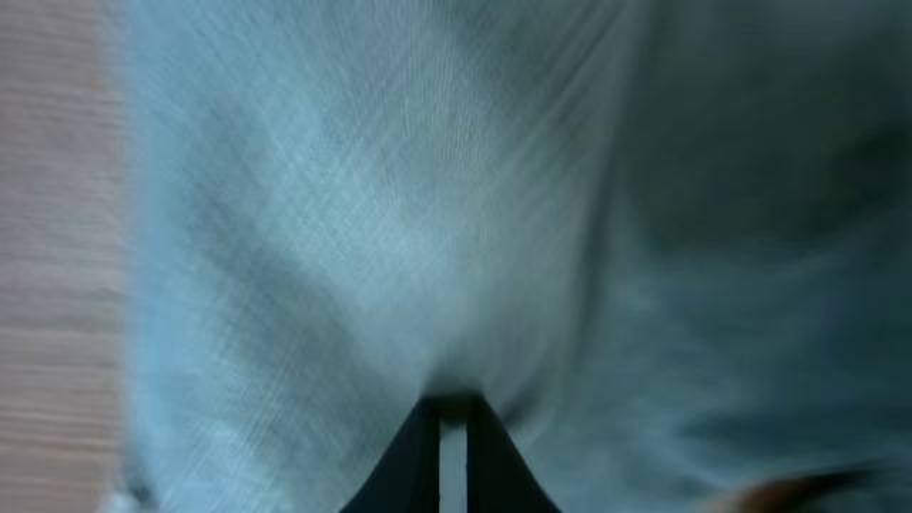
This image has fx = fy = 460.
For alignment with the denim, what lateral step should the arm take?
Right by 0.8 in.
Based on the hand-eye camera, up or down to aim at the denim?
Up.
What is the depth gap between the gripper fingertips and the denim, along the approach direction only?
0.8 in.
